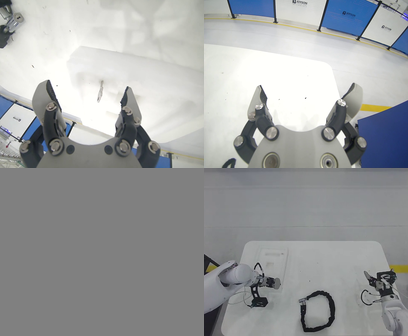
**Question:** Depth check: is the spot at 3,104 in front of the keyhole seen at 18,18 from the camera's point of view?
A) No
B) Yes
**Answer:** A) No

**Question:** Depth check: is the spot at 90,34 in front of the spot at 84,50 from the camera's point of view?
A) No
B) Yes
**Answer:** B) Yes

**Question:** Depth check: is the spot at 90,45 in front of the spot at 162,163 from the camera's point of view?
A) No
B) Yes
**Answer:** B) Yes

